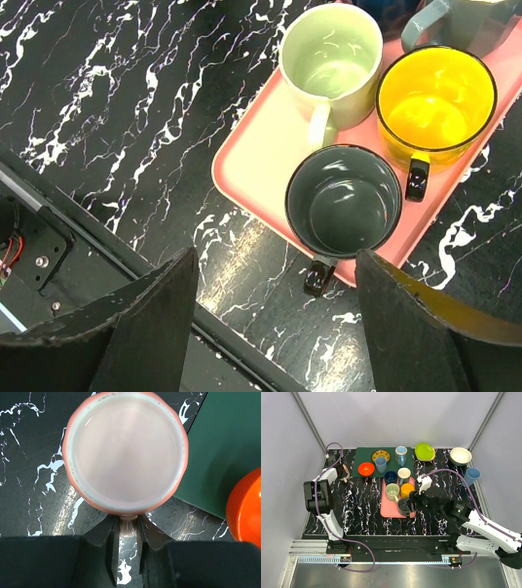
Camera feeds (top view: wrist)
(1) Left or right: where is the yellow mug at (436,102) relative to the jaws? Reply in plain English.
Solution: From the hand's current position, the yellow mug at (436,102) is to the right.
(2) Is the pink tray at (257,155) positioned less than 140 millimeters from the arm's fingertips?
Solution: No
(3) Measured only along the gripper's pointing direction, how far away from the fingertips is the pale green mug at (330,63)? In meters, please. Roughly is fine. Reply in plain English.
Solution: The gripper's remaining advance to be level with the pale green mug at (330,63) is 0.29 meters.
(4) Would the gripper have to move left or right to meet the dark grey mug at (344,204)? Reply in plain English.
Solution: To line up with the dark grey mug at (344,204), the gripper must shift right.
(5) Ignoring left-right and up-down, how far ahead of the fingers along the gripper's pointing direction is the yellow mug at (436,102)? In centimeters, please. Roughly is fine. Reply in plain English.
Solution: Along where the gripper points, the separation between its tips and the yellow mug at (436,102) is 22 centimeters.
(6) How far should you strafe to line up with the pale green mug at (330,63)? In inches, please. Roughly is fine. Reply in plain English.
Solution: Relative to the jaws, the side-to-side position of the pale green mug at (330,63) is 2 inches to the right.
